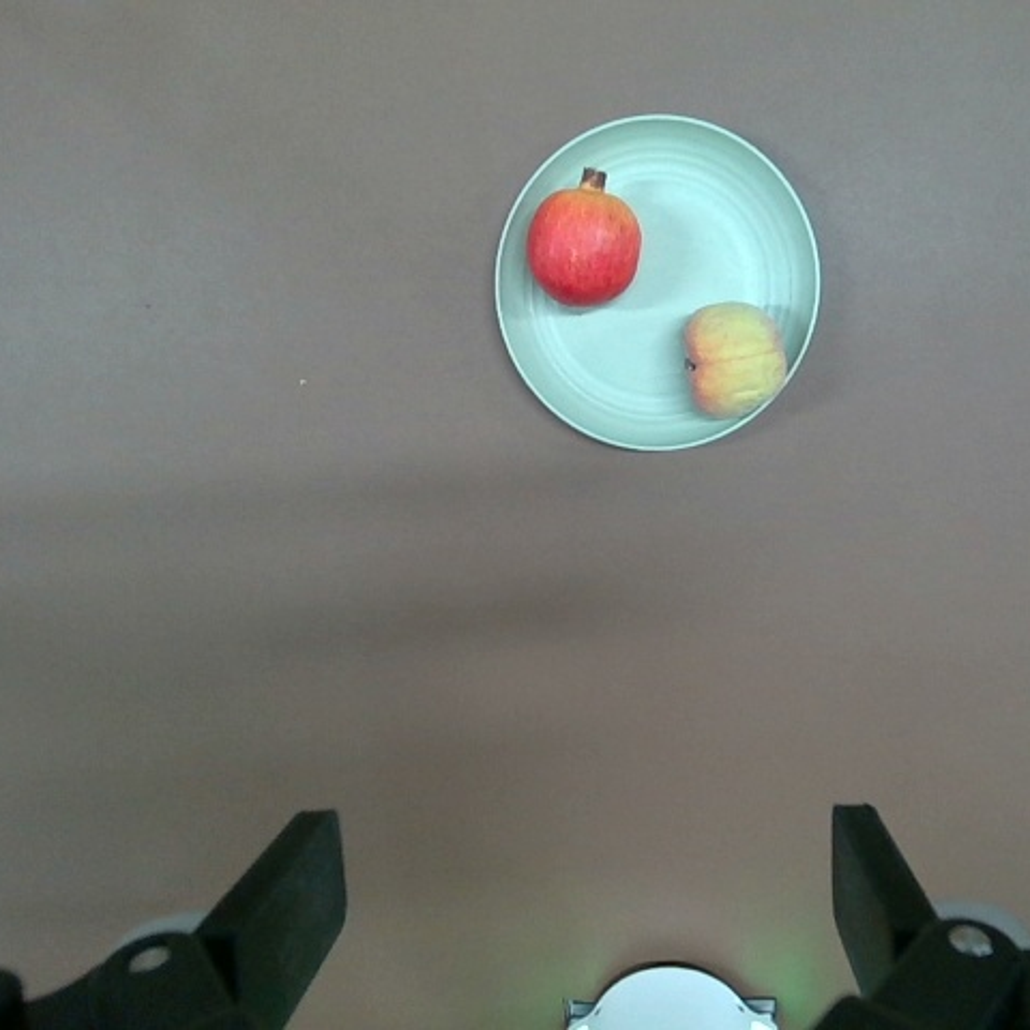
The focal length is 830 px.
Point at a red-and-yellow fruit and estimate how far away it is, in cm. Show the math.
Pixel: (734, 352)
Endpoints: (724, 304), (746, 413)
Apparent size = sqrt((746 - 724)^2 + (413 - 304)^2) = 111 px
True size: about 7.4 cm
Distance = focal length * true size / apparent size = 830 * 7.4 / 111 = 55.3 cm
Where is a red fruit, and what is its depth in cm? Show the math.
Pixel: (582, 234)
Endpoints: (549, 198), (619, 293)
Apparent size = sqrt((619 - 549)^2 + (293 - 198)^2) = 118 px
True size: about 7.0 cm
Distance = focal length * true size / apparent size = 830 * 7.0 / 118 = 49.2 cm
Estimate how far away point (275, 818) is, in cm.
68.4
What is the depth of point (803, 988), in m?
0.688
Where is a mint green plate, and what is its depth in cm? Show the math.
Pixel: (726, 224)
Endpoints: (657, 116), (657, 449)
Apparent size = 449 - 116 = 333 px
True size: about 22.3 cm
Distance = focal length * true size / apparent size = 830 * 22.3 / 333 = 55.6 cm
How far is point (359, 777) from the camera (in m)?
0.672
